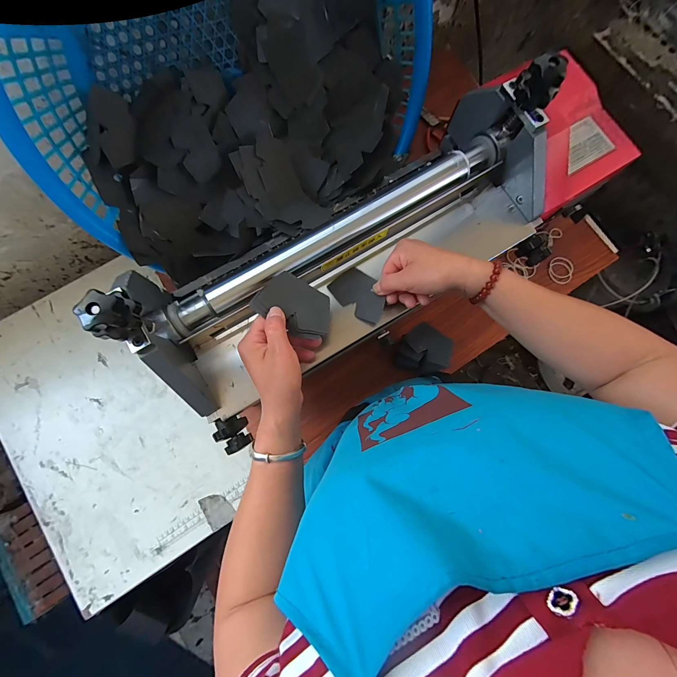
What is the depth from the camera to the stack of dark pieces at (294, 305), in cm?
37.0
